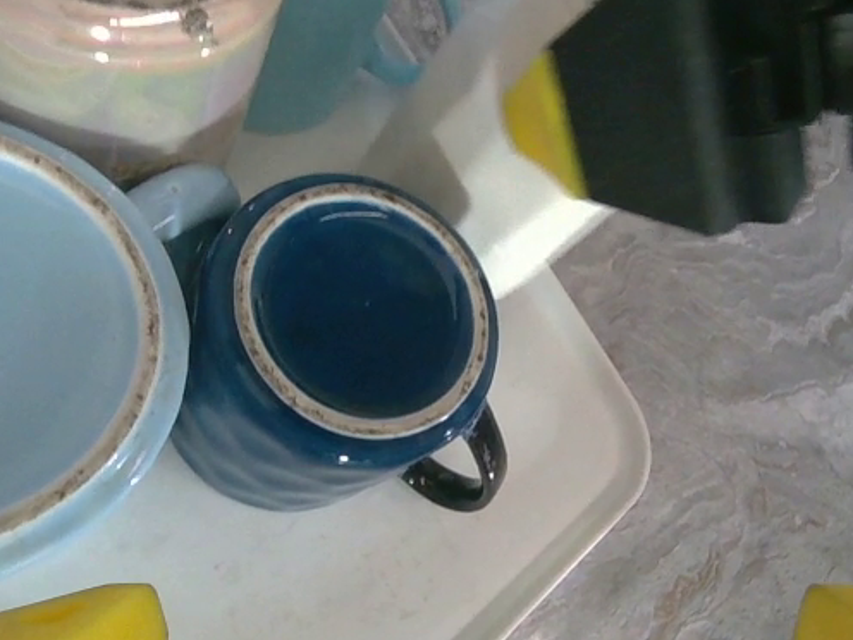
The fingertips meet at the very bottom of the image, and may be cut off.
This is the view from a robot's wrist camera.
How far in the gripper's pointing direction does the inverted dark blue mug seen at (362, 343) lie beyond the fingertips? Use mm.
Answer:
91 millimeters
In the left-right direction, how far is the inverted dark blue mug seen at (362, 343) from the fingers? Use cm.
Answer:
Left by 3.0 centimeters
